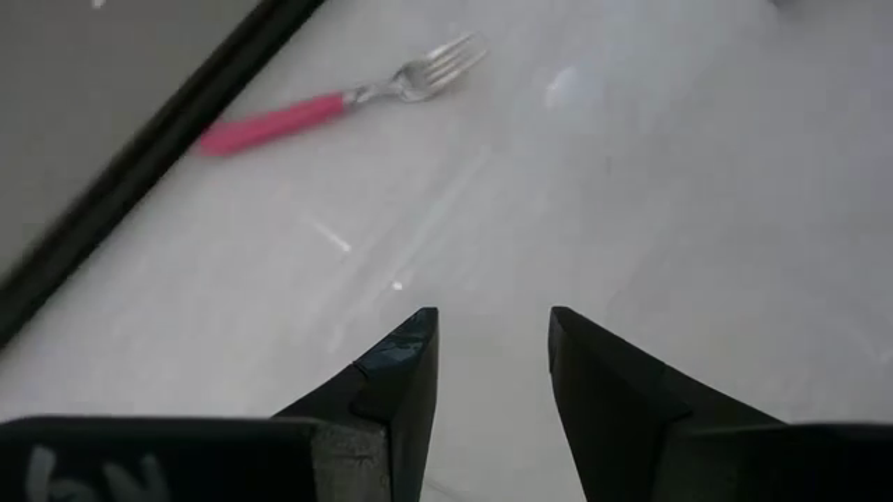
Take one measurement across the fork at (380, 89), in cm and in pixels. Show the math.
Real size ≈ 19.6 cm
Edges: (205, 153), (486, 52)
Size in the image = sqrt((486 - 205)^2 + (153 - 52)^2) = 299 px
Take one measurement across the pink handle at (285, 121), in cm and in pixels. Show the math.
Real size ≈ 9.3 cm
Edges: (198, 145), (344, 106)
Size in the image = sqrt((344 - 198)^2 + (145 - 106)^2) = 151 px
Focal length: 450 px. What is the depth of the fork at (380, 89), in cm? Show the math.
Depth = focal length * real size / size in the image = 450 * 19.6 / 299 = 29.5 cm
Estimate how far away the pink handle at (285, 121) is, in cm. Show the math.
Depth = focal length * real size / size in the image = 450 * 9.3 / 151 = 27.7 cm
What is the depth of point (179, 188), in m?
0.284
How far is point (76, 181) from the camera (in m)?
0.279
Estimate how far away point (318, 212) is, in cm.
28.9
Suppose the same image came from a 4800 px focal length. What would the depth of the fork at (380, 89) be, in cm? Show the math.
Depth = focal length * real size / size in the image = 4800 * 19.6 / 299 = 314.6 cm
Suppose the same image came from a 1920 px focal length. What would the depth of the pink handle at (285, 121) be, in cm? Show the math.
Depth = focal length * real size / size in the image = 1920 * 9.3 / 151 = 118.3 cm
